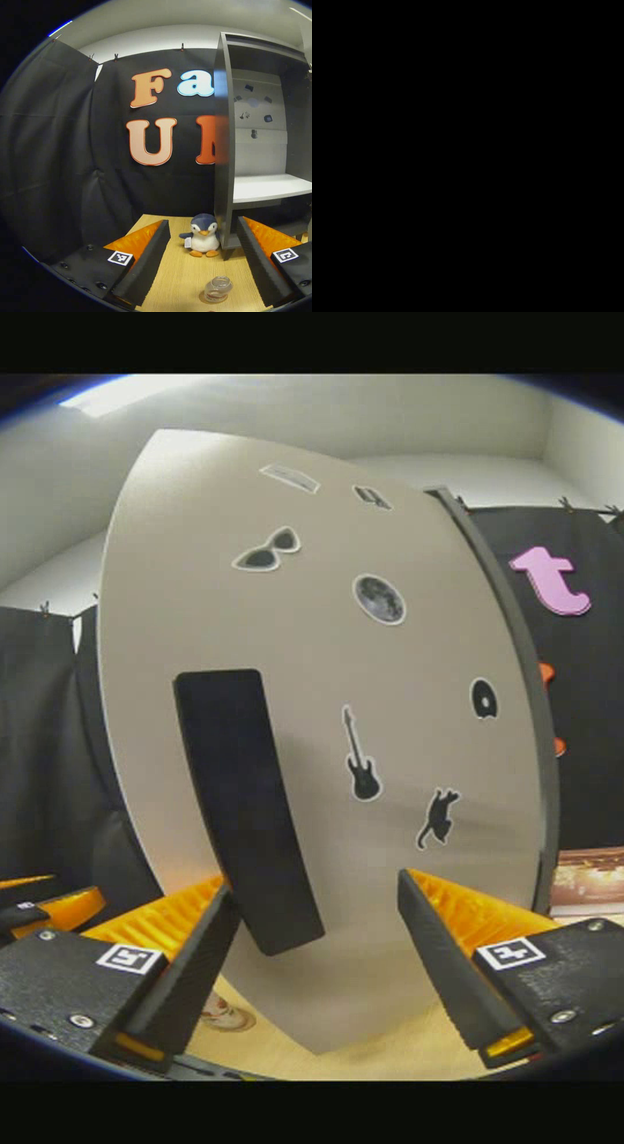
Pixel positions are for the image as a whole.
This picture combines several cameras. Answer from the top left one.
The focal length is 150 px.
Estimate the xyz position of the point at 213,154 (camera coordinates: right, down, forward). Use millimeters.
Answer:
(306, -10, 733)

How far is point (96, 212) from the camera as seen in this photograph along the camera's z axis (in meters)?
0.847

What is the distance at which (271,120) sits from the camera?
1.644 feet

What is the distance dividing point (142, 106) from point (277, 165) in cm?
84.8

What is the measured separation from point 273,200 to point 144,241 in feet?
2.350

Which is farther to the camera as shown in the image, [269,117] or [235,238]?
[269,117]

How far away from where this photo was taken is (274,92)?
0.480m

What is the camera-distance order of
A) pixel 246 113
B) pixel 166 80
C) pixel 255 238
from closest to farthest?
pixel 255 238
pixel 246 113
pixel 166 80

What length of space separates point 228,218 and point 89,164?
850 mm

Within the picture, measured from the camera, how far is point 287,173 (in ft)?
1.526

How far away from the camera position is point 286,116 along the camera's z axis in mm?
463

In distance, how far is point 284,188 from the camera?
30.9 cm

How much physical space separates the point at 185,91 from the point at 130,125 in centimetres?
40.8

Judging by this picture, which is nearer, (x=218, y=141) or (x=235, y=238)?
(x=235, y=238)

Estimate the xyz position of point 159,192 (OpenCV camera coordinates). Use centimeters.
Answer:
(1.5, 24.6, 86.4)

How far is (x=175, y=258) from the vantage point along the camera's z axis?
18.02 inches

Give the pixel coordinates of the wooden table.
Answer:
(183, 271)

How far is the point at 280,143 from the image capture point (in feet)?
1.605
